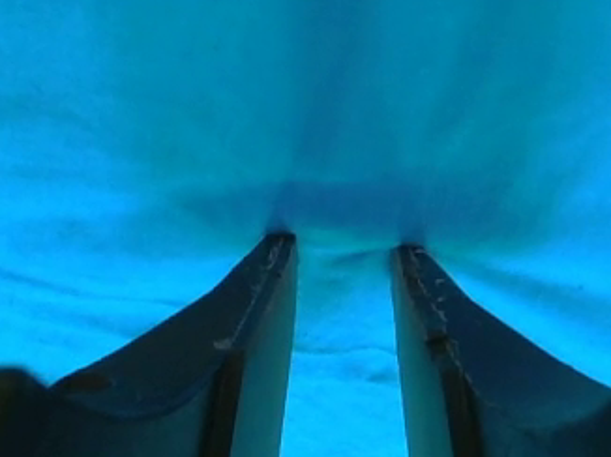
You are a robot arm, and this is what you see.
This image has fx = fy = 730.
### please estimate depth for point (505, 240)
About 0.145 m.

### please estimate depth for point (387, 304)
About 0.162 m.

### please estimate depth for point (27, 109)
About 0.133 m.

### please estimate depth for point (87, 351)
About 0.187 m.

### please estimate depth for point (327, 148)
About 0.133 m.

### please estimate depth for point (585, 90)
About 0.118 m.

